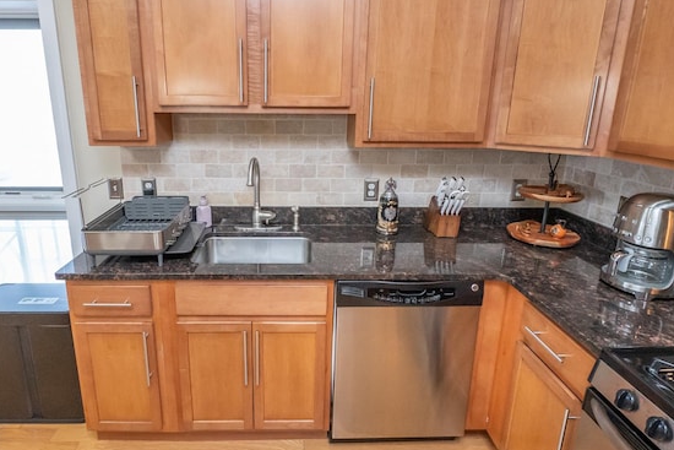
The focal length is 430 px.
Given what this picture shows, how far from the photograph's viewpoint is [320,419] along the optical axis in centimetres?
191

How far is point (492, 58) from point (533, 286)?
3.18 ft

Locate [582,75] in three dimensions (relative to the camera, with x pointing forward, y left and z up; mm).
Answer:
(1584, -921, 559)

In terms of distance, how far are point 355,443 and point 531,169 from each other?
1.68 meters

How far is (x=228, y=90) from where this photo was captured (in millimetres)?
1796

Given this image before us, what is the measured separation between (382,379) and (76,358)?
4.27ft

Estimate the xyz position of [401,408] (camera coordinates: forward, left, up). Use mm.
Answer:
(1862, -284, -810)

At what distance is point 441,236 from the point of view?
2141 millimetres

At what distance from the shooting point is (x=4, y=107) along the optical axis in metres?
2.26

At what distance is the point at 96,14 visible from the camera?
67.3 inches

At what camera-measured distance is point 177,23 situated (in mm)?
1714

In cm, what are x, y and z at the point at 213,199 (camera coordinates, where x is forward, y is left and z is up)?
(225, 64, 13)

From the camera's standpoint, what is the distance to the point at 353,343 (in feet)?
5.78

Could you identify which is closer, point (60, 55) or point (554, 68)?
point (554, 68)

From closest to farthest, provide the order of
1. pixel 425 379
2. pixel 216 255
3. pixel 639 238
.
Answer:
1. pixel 639 238
2. pixel 425 379
3. pixel 216 255

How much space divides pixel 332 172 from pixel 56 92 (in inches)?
54.7

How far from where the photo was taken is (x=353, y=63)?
1.80 m

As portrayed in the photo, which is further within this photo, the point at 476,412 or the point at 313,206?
the point at 313,206

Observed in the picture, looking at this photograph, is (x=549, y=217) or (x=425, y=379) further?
(x=549, y=217)

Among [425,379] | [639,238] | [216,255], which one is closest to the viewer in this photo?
[639,238]

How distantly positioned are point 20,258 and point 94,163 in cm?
83

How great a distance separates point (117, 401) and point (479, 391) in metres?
1.59

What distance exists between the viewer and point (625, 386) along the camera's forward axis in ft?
3.50
